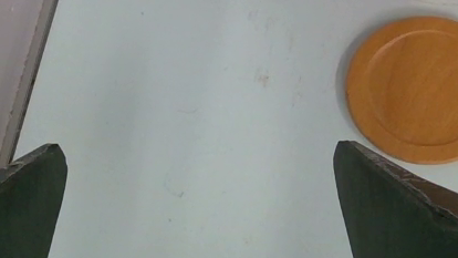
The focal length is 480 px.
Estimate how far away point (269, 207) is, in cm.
29.1
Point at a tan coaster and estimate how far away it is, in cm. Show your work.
Position in the image: (428, 88)
Edges: (428, 17), (428, 163)
Size in pixels = 163 - 17 = 146 px
Physical size ≈ 8.8 cm
Depth = focal length * physical size / size in pixels = 480 * 8.8 / 146 = 28.9 cm
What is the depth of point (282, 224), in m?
0.287
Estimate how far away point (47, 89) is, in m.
0.353
